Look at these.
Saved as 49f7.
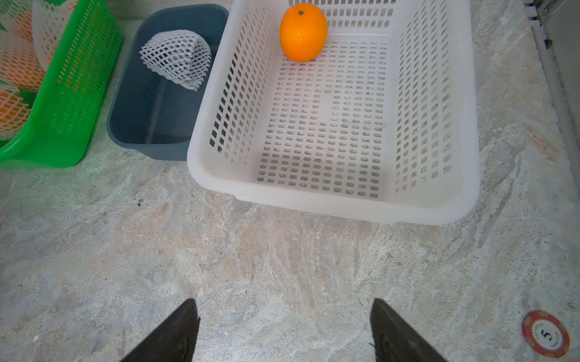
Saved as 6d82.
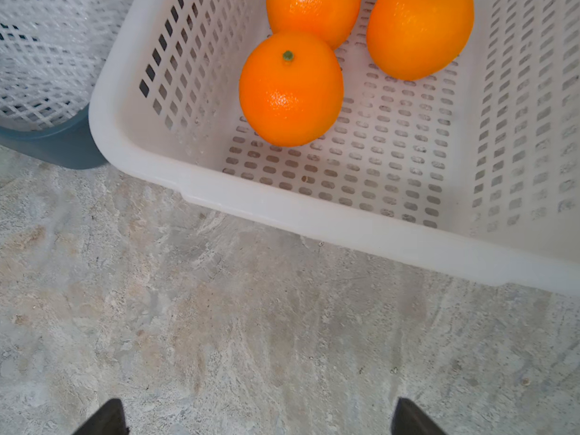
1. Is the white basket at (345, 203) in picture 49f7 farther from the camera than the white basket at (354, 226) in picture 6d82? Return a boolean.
True
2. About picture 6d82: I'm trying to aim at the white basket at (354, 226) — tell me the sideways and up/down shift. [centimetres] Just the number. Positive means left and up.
[-4.3, 2.7]
